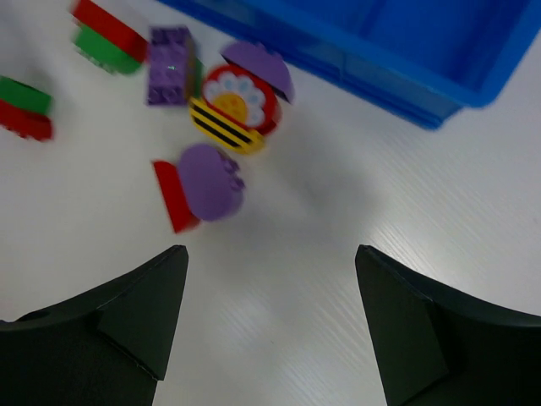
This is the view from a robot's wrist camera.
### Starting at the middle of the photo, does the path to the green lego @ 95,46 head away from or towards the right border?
away from

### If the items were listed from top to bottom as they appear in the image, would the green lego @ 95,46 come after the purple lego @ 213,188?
no

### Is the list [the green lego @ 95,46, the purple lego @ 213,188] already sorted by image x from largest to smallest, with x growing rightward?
no

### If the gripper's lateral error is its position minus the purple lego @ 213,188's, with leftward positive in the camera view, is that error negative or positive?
negative

